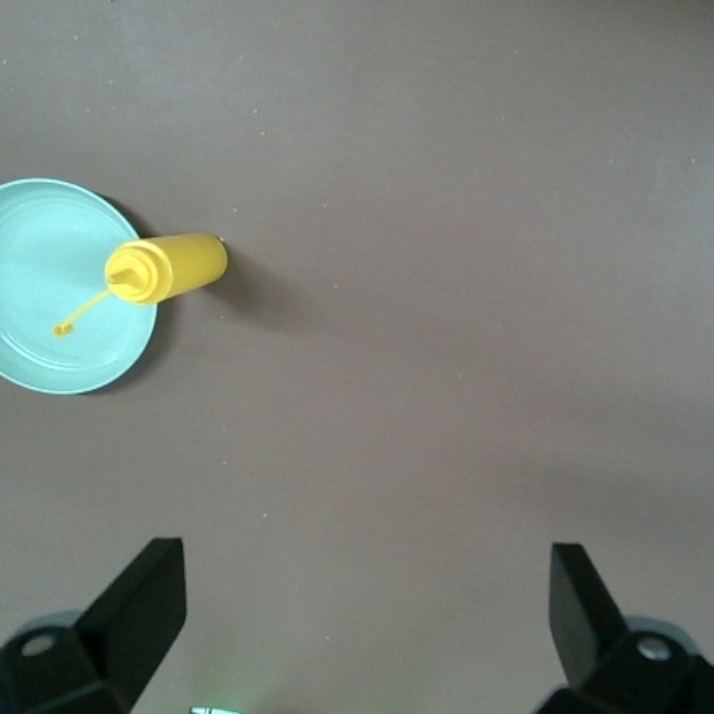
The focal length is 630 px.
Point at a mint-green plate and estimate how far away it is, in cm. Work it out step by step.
Position in the image: (28, 252)
Endpoints: (19, 181), (74, 392)
Apparent size = sqrt((74 - 19)**2 + (392 - 181)**2) = 218 px
Actual size ~ 20.0 cm
Distance from the camera = focal length * actual size / apparent size = 630 * 20.0 / 218 = 57.8 cm
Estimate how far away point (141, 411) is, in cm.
61.1
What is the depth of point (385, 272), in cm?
58.1
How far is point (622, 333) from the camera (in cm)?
58.7
